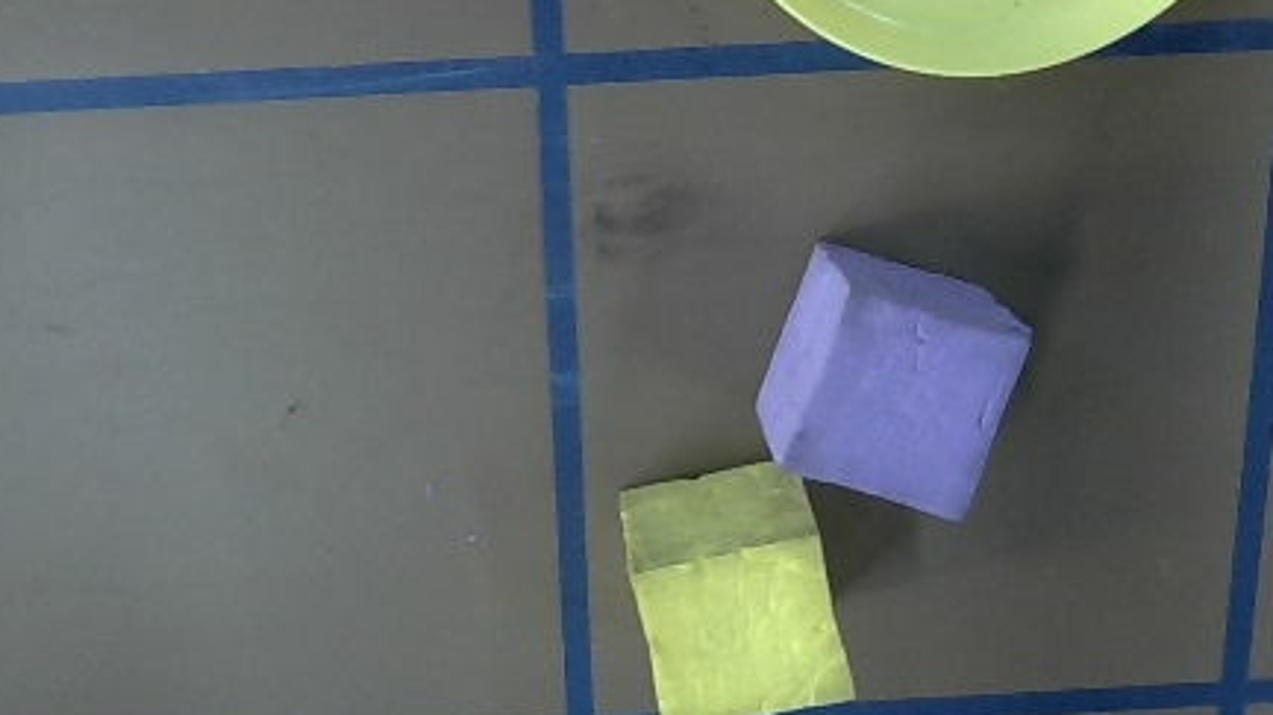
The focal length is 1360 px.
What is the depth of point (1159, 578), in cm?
48.4
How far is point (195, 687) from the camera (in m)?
0.488
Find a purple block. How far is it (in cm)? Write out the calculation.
Position in the image: (898, 363)
Edge pixels: (779, 340), (997, 421)
Span in the image = √((997 - 779)² + (421 - 340)²) = 233 px
Actual span ≈ 7.4 cm
Distance from the camera = focal length × actual span / span in the image = 1360 × 7.4 / 233 = 43.2 cm
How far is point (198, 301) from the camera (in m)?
0.448
